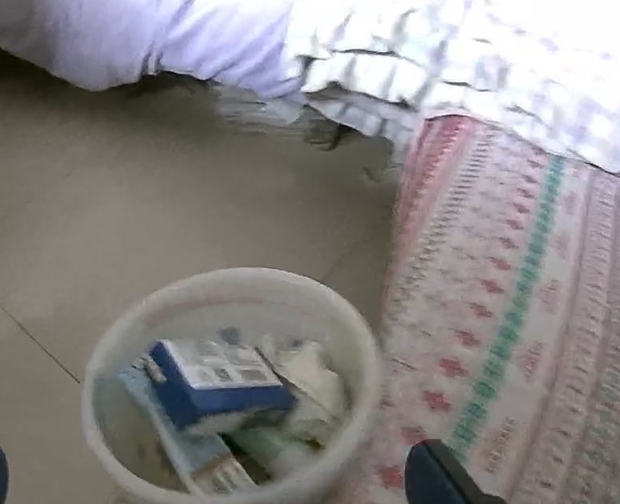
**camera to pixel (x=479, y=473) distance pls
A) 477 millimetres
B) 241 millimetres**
B

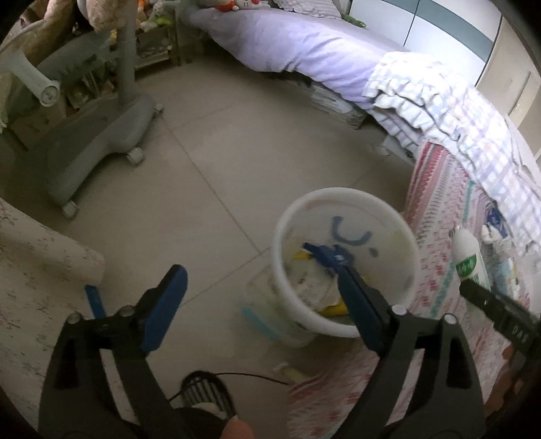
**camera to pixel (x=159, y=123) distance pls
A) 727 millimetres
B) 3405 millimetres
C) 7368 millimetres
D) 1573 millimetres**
A

